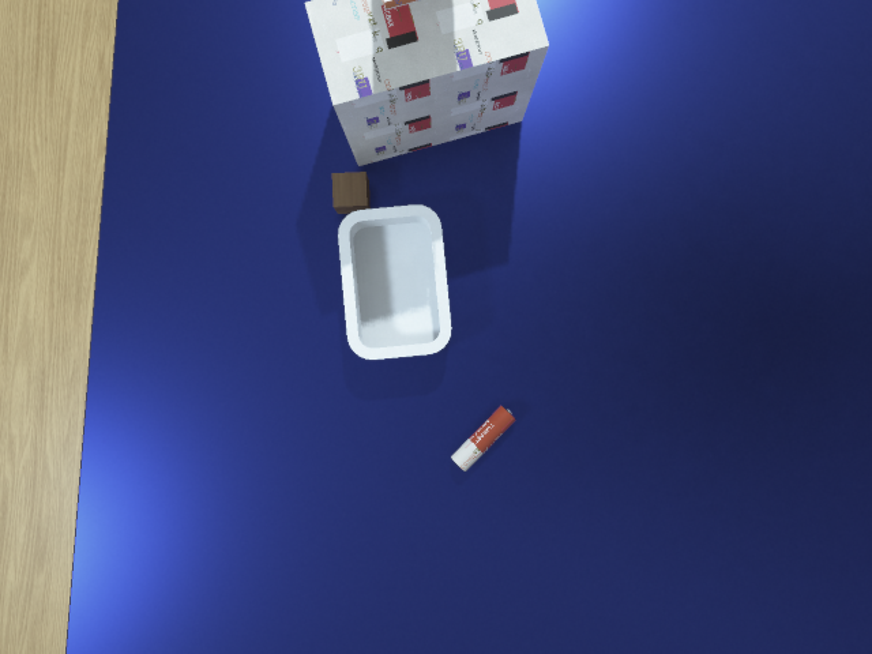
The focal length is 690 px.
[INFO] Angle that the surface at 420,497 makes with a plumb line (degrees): 90
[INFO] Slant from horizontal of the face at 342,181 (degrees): 0
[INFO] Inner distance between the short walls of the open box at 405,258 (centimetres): 8.5
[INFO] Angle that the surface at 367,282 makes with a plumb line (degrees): 90
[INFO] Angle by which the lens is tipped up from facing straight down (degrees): 2
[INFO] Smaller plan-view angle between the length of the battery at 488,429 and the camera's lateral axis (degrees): 45
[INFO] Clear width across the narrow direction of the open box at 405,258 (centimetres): 5.4
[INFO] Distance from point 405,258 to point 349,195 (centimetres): 5.7
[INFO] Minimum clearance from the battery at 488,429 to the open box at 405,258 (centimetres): 5.6
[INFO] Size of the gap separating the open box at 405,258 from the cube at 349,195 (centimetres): 0.4
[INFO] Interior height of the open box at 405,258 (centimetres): 2.3
